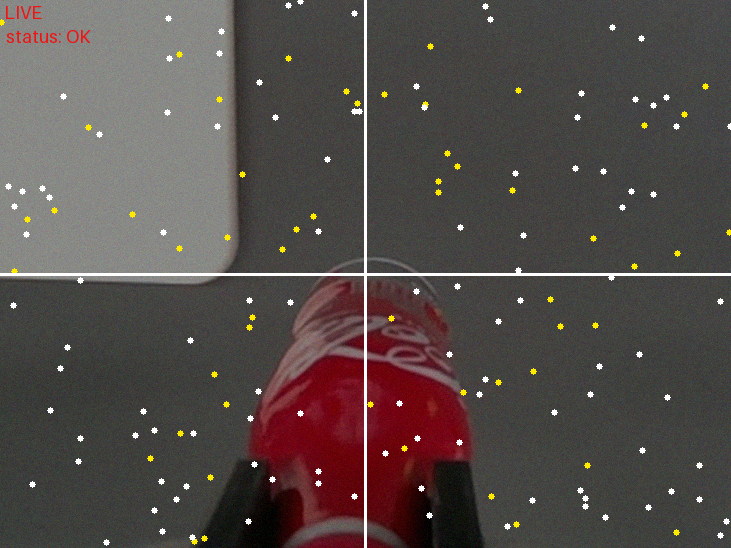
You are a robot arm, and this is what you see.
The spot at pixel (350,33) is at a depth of 57.4 cm.
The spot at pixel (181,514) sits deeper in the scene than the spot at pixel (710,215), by 8.9 cm.
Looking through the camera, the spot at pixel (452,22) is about 56.7 cm away.
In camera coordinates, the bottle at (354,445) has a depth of 16.6 cm.
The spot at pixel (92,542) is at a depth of 68.2 cm.
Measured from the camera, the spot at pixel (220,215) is 60.8 cm away.
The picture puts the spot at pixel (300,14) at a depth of 57.4 cm.
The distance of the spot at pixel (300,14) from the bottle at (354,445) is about 46.4 cm.
